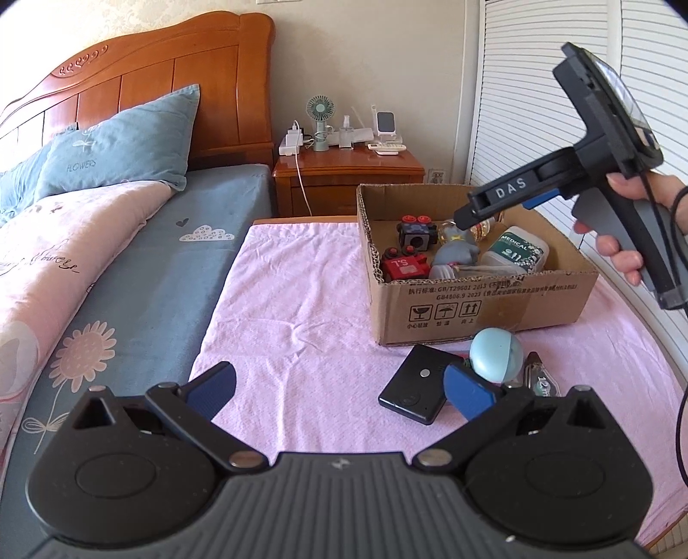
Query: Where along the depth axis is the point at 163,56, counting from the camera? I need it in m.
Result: Roughly 0.828 m from the viewpoint.
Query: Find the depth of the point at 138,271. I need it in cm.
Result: 54.6 cm or so.
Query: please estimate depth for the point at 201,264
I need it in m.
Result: The camera is 0.568 m from the point at 201,264.
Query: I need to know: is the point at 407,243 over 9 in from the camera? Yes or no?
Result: Yes
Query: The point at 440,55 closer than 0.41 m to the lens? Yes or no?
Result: No
